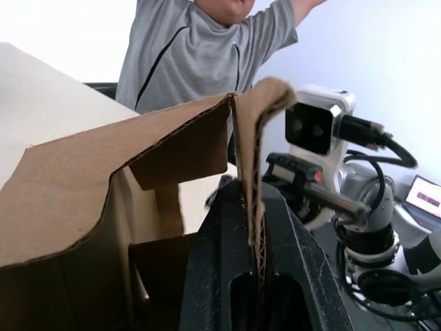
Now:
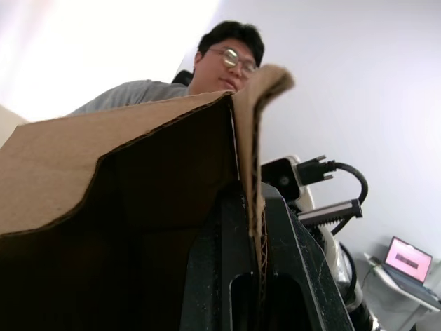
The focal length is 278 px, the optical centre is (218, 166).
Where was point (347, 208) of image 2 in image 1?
moved
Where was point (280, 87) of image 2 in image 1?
on the gripper
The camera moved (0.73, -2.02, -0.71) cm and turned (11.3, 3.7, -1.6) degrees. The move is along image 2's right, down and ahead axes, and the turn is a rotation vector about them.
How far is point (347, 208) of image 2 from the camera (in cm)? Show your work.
Same point in image 1: it moved, so can't triangulate
Depth ≈ 19.2 cm
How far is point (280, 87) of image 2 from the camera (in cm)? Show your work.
Same point in image 1: it moves with the camera, so can't triangulate
Depth ≈ 6.5 cm
